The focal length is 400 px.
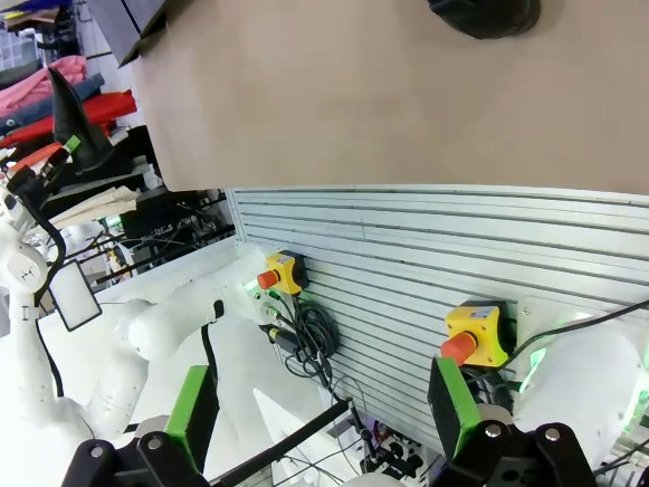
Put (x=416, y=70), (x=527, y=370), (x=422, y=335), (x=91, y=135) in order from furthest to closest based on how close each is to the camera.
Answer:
(x=91, y=135) → (x=422, y=335) → (x=527, y=370) → (x=416, y=70)

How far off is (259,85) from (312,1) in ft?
0.55

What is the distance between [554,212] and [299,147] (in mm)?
333

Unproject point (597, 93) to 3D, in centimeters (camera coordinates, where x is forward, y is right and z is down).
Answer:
(23.4, 19.8, -11.0)

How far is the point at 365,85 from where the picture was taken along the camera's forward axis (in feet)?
1.32

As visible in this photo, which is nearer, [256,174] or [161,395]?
[256,174]

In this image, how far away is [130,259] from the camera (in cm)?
315.1

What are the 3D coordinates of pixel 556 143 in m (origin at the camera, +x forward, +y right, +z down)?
(0.276, 0.182, -0.079)

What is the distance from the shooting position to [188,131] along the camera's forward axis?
0.80 m

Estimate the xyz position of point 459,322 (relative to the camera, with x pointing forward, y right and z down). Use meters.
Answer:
(0.533, 0.187, 0.108)

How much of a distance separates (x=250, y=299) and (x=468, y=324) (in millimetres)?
601

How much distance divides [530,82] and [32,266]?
2.729 feet

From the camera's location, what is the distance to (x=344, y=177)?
486mm

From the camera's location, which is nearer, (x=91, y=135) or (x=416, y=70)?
(x=416, y=70)

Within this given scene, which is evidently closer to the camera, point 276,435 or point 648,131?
point 648,131

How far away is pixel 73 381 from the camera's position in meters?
1.11

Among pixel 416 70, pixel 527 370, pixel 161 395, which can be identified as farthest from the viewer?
pixel 161 395

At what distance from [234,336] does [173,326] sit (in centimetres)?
46.8

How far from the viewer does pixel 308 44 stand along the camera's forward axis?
1.448 feet

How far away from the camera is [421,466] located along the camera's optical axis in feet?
2.68

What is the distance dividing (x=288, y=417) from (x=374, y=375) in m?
0.39

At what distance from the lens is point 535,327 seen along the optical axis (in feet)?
1.60

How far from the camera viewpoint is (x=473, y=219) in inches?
20.64
